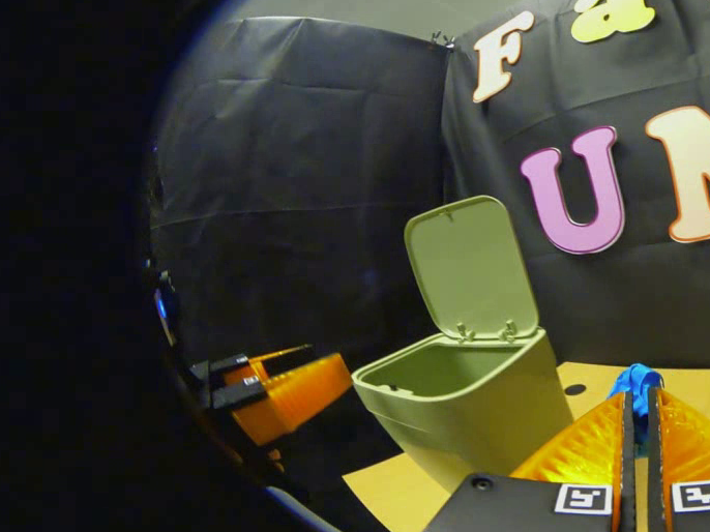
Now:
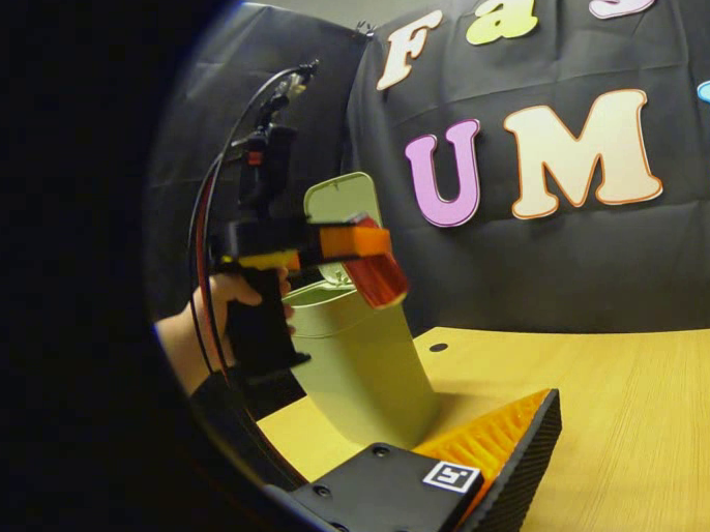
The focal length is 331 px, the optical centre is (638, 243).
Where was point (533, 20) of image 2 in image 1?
[649, 11]
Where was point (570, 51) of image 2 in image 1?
[705, 43]
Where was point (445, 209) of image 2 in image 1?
[580, 234]
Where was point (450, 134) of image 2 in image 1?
[578, 145]
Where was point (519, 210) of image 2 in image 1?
[678, 232]
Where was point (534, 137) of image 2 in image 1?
[687, 143]
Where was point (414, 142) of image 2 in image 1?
[531, 157]
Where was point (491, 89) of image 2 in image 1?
[619, 91]
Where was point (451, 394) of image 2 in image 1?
hidden
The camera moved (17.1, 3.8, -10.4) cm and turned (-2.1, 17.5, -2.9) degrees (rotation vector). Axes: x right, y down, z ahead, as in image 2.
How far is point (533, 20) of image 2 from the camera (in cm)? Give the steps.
In image 1: (649, 11)
Lens distortion: too large to triangulate
Estimated depth ≈ 71.4 cm
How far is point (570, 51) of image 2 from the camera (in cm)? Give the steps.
In image 1: (705, 43)
Lens distortion: too large to triangulate
Estimated depth ≈ 71.7 cm
